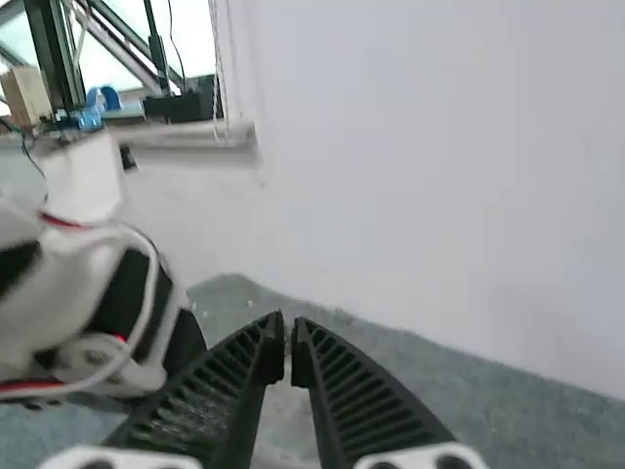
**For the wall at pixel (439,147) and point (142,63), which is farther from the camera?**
That would be point (142,63).

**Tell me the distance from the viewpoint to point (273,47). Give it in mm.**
Approximately 558 mm.

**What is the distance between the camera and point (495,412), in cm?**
Its depth is about 42.1 cm.

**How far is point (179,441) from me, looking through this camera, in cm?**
Around 7.9 cm.

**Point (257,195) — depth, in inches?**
25.8 in, roughly.

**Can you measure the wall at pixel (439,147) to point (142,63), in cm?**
Around 92.6 cm, point to point.

